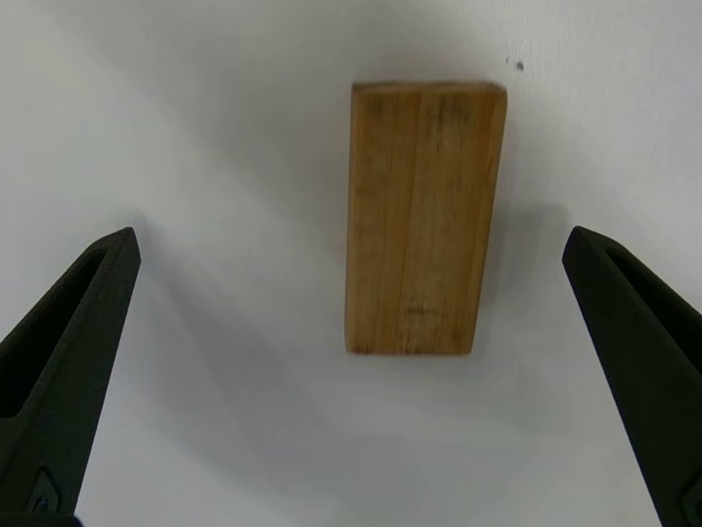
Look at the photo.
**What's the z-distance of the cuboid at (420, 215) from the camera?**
0.125 m.

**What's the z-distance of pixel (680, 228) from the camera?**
0.155 m.

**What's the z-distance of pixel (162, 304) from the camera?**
0.150 m.

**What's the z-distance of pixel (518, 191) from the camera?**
0.147 m.

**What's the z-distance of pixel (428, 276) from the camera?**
0.131 m.

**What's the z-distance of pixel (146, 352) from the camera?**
0.155 m.

